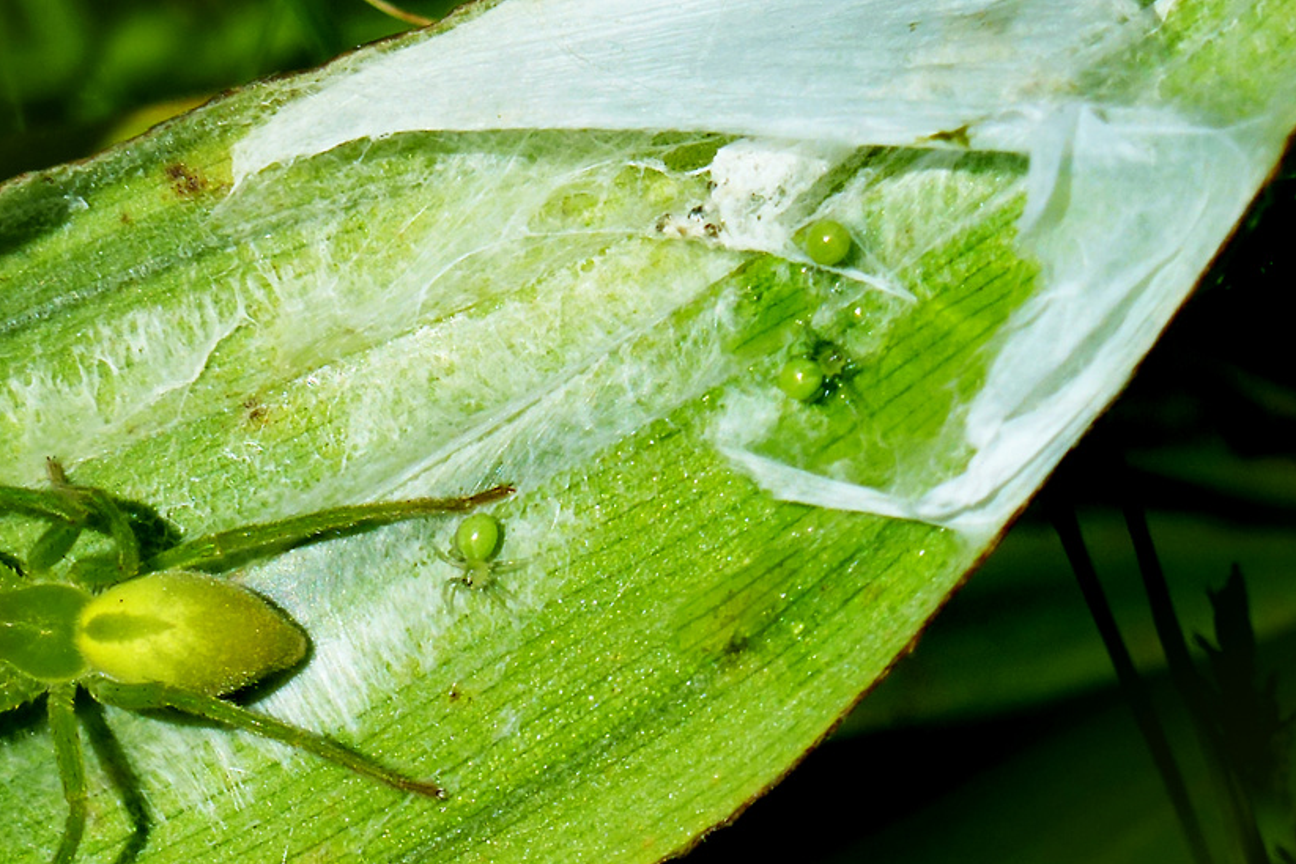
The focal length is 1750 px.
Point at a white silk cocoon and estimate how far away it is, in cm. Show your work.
Position in the image: (890, 71)
Opposite edges: (243, 139), (1273, 139)
Span in pixels = 1273 − 243 = 1030 px
Physical span ≈ 3.5 cm
Depth = focal length × physical span ÷ span in pixels = 1750 × 3.5 ÷ 1030 = 5.9 cm
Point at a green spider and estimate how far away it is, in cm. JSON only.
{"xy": [66, 631], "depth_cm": 6.4}
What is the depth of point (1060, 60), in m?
0.06
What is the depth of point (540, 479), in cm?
6.1
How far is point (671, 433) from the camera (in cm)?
6.0
